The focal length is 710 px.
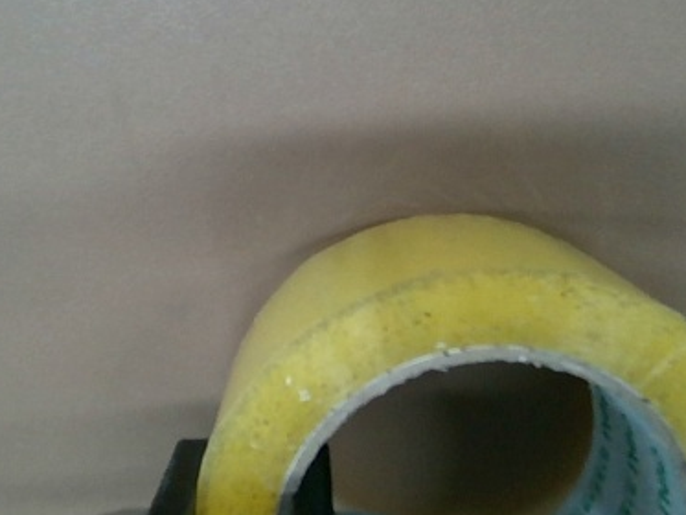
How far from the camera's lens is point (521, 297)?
118mm

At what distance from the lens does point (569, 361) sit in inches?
4.79

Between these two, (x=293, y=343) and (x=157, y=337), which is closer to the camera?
(x=293, y=343)

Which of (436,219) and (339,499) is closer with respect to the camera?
(436,219)

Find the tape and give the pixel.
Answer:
[445, 280]

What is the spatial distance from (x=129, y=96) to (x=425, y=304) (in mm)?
95

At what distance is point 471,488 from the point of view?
18.9 centimetres

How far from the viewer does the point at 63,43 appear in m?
0.165

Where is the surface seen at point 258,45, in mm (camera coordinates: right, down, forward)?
(-20, -50, 165)

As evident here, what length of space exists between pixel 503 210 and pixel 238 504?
0.303ft

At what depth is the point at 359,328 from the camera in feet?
0.393

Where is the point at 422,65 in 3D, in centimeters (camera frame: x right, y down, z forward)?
(1.8, -4.5, 16.5)

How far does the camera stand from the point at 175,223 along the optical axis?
178 millimetres

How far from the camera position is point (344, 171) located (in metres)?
0.173

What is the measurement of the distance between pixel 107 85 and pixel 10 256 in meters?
0.053

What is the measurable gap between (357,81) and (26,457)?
13.9 cm

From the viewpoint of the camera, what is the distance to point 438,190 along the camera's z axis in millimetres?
173
